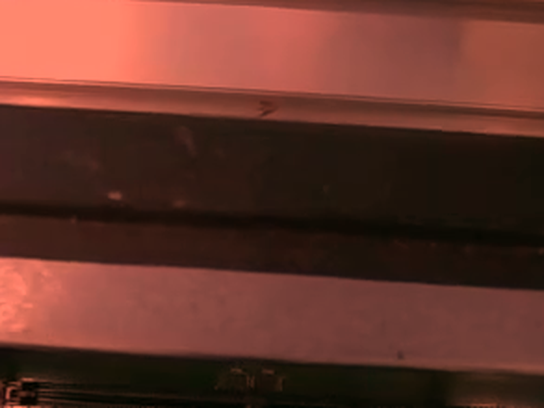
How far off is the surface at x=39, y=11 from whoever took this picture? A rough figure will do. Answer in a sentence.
In this image, the depth of the surface at x=39, y=11 is roughly 248 mm.
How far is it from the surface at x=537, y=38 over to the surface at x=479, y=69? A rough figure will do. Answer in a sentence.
The distance separating the surface at x=537, y=38 and the surface at x=479, y=69 is roughly 23 mm.
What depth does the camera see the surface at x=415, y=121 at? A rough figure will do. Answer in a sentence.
The surface at x=415, y=121 is at a depth of 251 mm.
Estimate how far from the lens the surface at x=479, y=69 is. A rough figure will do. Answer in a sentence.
In camera coordinates, the surface at x=479, y=69 has a depth of 256 mm.
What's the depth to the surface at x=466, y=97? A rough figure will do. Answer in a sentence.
Seen from the camera, the surface at x=466, y=97 lies at a depth of 254 mm.
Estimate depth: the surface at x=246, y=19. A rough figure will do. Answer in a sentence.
Measured from the camera, the surface at x=246, y=19 is 254 mm away.
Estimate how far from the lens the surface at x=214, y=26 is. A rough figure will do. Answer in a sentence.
The distance from the camera to the surface at x=214, y=26 is 252 mm.
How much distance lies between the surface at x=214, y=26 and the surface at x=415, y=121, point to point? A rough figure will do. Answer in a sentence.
Measured in 3D, the distance from the surface at x=214, y=26 to the surface at x=415, y=121 is 74 mm.
